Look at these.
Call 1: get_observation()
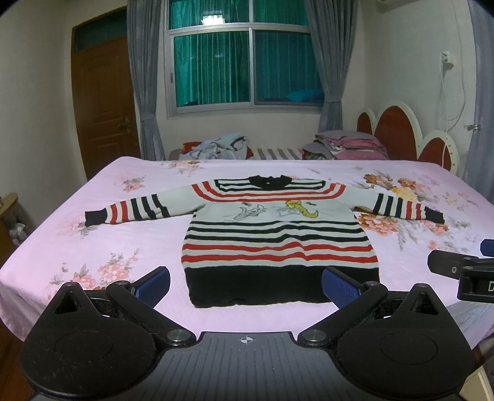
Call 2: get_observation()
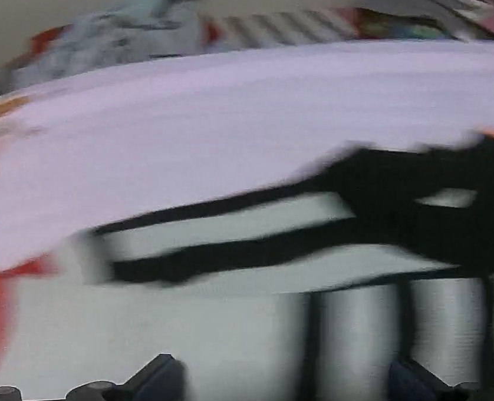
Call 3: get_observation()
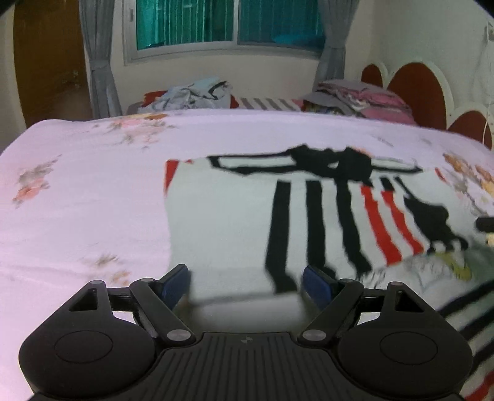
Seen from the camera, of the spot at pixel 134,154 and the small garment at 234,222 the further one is the spot at pixel 134,154.
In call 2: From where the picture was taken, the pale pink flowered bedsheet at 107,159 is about 0.283 m away.
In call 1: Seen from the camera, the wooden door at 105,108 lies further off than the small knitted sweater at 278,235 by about 1.469 m.
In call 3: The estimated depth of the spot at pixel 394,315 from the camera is 0.063 m.
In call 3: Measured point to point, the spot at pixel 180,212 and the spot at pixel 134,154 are 0.177 m apart.
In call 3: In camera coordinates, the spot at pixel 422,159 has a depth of 0.417 m.
